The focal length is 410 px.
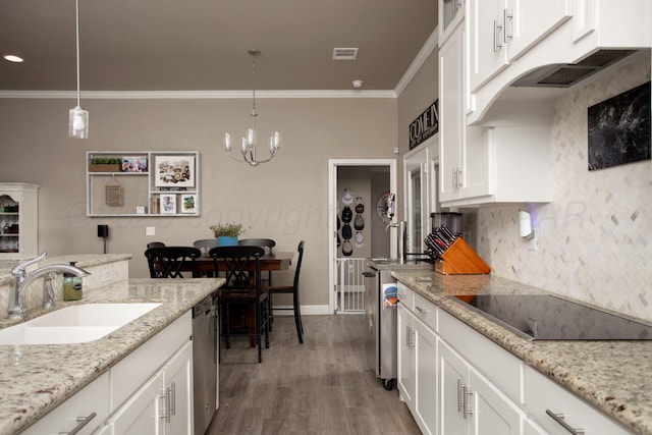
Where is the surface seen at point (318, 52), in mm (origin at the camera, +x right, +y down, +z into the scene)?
(-77, -1671, 4117)

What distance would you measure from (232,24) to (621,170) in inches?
125

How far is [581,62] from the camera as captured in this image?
1.35m

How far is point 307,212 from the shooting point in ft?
17.6

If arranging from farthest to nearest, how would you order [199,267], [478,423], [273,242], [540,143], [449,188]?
[273,242], [199,267], [449,188], [540,143], [478,423]

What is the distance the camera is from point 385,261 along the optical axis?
127 inches

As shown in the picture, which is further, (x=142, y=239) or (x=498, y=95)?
(x=142, y=239)

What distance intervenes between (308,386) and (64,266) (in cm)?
203

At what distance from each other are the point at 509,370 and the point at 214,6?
129 inches

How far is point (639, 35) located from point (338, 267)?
537cm

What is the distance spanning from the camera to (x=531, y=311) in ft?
5.01

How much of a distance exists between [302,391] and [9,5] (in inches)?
148

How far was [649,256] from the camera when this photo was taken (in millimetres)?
1360

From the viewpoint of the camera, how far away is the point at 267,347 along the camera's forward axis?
3938mm

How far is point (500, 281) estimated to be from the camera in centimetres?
228

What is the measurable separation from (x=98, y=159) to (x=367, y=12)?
3.88 meters

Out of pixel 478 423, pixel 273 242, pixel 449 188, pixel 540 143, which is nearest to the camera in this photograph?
pixel 478 423

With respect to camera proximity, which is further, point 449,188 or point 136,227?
point 136,227

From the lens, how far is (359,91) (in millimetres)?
5340

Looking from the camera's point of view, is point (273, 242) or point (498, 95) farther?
point (273, 242)

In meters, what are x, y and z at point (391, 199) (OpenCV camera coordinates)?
(0.55, -0.15, 3.42)

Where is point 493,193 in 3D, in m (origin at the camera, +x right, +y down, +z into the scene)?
(0.81, -0.12, 1.96)

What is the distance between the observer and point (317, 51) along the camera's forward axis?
4.09 metres
